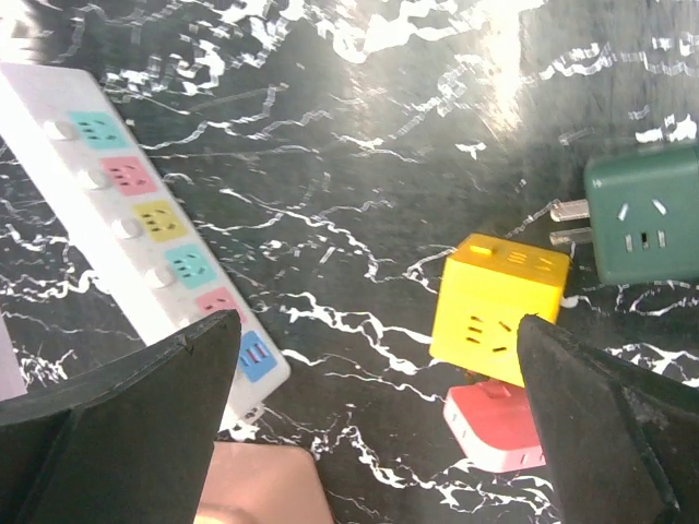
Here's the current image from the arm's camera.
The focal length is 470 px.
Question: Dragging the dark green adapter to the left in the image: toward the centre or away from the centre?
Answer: toward the centre

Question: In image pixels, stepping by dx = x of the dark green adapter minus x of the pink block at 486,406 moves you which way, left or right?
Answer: right

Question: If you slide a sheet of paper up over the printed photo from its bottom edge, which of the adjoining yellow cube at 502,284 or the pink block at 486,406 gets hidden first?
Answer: the pink block

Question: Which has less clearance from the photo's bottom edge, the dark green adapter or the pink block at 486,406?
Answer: the pink block

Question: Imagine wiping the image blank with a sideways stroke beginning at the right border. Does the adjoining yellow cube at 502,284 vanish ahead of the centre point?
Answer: yes

